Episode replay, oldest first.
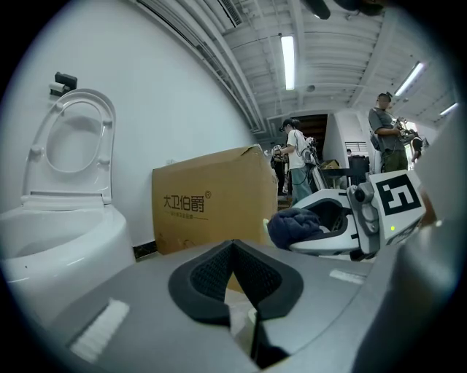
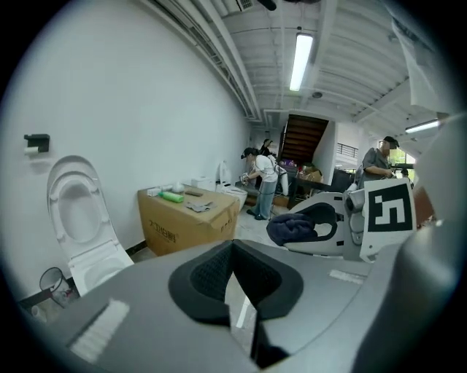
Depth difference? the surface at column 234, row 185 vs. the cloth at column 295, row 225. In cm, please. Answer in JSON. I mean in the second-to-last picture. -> {"answer_cm": 29.8}
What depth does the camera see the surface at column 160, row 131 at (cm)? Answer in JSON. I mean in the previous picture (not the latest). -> {"answer_cm": 78.2}
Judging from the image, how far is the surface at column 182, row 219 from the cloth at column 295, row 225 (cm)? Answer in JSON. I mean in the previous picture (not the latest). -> {"answer_cm": 55.7}
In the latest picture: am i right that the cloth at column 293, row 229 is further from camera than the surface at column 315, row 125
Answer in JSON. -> {"answer": false}
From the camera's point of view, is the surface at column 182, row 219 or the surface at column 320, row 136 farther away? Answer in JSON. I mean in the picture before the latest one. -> {"answer": "surface at column 320, row 136"}
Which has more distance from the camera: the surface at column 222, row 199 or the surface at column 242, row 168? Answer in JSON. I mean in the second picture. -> {"answer": "surface at column 242, row 168"}
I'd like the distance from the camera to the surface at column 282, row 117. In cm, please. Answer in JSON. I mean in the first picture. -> {"answer_cm": 274.0}
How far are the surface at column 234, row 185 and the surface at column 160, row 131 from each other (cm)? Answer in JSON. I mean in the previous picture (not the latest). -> {"answer_cm": 84.7}
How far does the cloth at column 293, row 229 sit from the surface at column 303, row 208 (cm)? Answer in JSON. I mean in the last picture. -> {"answer_cm": 4.3}
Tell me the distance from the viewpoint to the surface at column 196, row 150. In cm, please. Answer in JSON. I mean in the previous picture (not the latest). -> {"answer_cm": 118.8}
